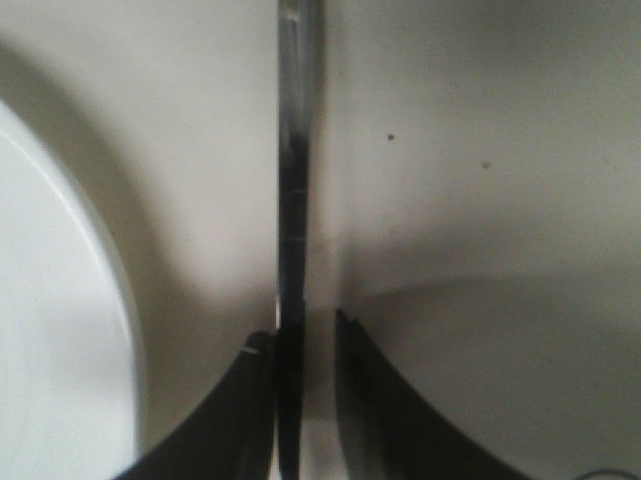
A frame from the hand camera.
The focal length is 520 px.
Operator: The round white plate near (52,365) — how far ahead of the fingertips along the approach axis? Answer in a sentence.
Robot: The gripper's remaining advance to be level with the round white plate near (52,365) is 0.014 meters.
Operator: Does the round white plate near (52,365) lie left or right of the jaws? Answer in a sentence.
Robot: To grasp the round white plate near (52,365), the jaws have to slide left.
